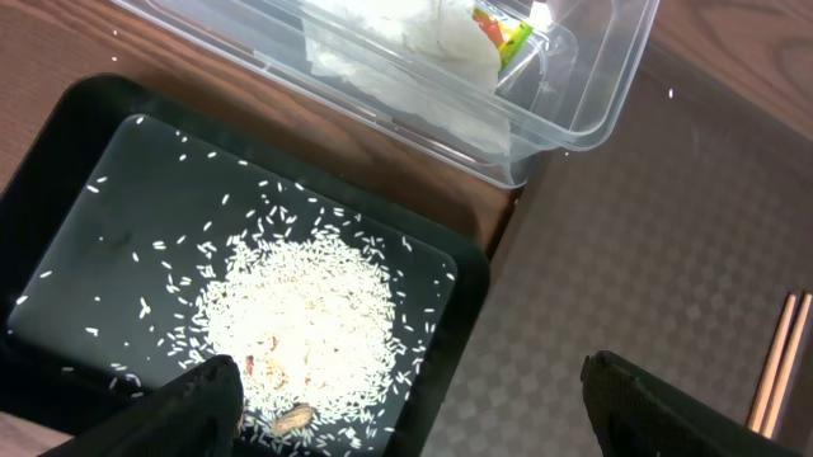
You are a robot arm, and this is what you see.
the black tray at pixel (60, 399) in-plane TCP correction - 8.1 inches to the left, 4.9 inches down
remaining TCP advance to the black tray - 4.0 inches
